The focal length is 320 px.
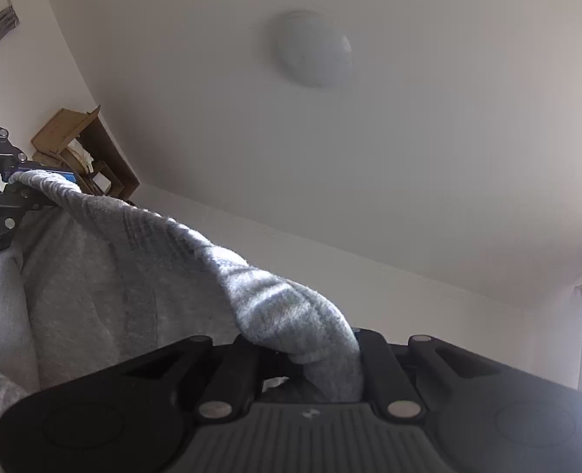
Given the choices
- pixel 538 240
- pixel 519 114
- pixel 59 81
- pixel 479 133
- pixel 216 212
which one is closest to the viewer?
pixel 519 114

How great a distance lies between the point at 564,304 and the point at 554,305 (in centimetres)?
8.5

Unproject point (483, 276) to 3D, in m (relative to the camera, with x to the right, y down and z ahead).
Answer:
(1.348, 0.279, 1.963)

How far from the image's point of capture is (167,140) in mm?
2255

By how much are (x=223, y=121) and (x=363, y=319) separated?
64.67 inches

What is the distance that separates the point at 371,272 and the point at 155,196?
2.209 meters

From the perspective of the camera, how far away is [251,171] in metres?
2.122

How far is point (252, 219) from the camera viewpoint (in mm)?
2705

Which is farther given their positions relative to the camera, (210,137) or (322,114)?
(210,137)

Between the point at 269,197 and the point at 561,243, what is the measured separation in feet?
6.493

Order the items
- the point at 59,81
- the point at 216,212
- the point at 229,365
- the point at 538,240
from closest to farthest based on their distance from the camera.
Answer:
the point at 229,365
the point at 538,240
the point at 59,81
the point at 216,212

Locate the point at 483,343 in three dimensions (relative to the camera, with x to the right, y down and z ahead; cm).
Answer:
(142.6, 80.3, 200.3)

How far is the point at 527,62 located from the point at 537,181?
61.6 centimetres

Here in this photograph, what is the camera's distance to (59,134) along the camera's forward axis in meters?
1.716

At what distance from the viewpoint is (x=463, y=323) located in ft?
6.905

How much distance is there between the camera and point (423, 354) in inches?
2.97

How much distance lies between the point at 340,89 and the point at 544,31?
905 mm

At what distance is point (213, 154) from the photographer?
7.040 feet

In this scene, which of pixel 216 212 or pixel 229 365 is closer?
pixel 229 365

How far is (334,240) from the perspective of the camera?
242.3cm

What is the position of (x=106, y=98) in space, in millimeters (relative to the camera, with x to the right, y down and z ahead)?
(-1487, -1095, 2100)

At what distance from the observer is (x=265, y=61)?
1.326 metres
